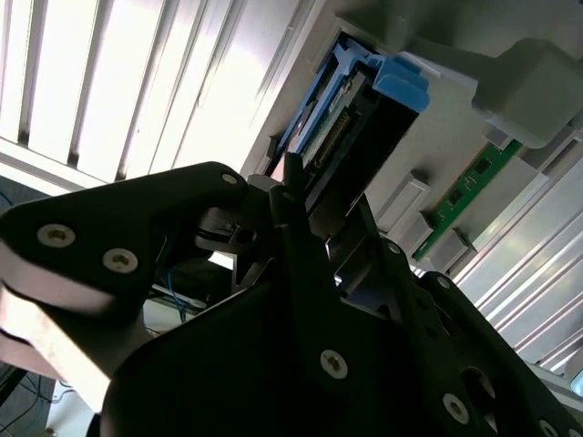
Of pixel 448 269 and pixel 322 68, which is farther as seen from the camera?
pixel 448 269

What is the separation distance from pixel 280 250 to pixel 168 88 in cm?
21.9

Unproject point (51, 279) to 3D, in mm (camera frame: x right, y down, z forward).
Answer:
(-42, 11, 62)

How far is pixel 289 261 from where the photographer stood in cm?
8.5

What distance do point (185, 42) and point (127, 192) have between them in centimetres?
20.1

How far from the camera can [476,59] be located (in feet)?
0.47

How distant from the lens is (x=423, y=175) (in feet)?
0.92

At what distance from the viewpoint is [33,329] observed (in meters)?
0.07

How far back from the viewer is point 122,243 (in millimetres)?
73

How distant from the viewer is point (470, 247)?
29.4cm

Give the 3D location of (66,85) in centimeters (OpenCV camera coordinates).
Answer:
(-16.7, -9.8, 26.5)

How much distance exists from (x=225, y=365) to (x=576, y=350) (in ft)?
1.55

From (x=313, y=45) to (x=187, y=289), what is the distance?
1267 millimetres

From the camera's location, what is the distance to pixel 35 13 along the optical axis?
0.24 metres

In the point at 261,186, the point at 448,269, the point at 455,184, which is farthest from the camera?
the point at 448,269

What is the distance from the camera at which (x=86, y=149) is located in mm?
292

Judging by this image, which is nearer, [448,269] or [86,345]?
[86,345]

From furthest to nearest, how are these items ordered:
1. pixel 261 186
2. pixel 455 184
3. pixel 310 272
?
1. pixel 455 184
2. pixel 261 186
3. pixel 310 272

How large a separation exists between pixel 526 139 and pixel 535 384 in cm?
8.3

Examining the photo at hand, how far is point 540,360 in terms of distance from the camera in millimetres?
399

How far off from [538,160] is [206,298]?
110.8 centimetres

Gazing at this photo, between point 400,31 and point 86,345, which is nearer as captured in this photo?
point 86,345

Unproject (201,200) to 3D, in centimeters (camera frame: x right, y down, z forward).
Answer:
(-2.4, -0.4, 9.8)
